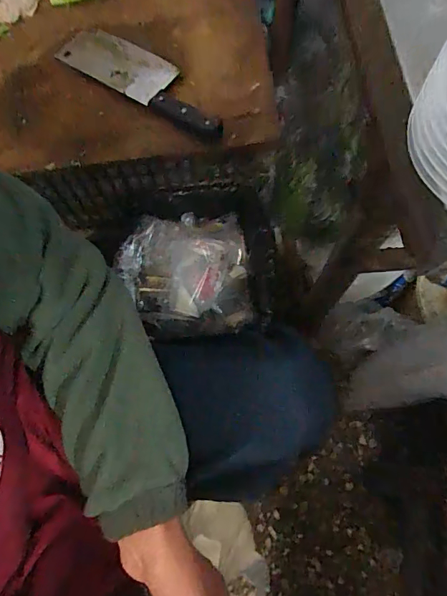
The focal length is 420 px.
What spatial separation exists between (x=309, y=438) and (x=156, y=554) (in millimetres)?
586

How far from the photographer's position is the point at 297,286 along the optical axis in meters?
0.811

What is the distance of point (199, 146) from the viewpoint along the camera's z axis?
22.35 inches

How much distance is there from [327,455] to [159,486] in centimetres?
59.4

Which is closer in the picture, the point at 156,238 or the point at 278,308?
the point at 156,238

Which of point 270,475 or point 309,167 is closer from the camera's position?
point 309,167

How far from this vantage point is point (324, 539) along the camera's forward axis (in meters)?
0.812

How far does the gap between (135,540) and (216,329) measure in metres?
0.521

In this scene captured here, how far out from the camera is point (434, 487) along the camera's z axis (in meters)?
0.787

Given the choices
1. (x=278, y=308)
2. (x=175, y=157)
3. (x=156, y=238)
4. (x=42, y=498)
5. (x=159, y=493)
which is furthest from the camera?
(x=278, y=308)

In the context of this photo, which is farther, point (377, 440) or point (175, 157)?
point (377, 440)

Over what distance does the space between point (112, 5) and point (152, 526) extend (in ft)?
2.329

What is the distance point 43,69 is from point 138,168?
19.3 centimetres

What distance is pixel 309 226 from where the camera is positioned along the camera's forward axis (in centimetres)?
74.0

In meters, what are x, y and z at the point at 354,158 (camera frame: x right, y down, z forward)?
(0.213, -0.227, 0.669)

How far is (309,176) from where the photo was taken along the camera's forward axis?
2.198ft

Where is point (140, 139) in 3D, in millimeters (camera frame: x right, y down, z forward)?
(-118, -226, 585)

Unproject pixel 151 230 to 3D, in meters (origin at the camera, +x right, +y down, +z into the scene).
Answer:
(-0.112, -0.106, 0.645)

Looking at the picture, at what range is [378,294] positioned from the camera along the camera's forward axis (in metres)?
0.872

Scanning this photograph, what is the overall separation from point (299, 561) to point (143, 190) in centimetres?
73.9

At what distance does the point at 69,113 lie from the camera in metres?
0.597

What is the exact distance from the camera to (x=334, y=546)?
0.806 m

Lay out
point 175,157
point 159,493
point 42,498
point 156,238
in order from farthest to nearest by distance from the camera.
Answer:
point 156,238 → point 175,157 → point 42,498 → point 159,493
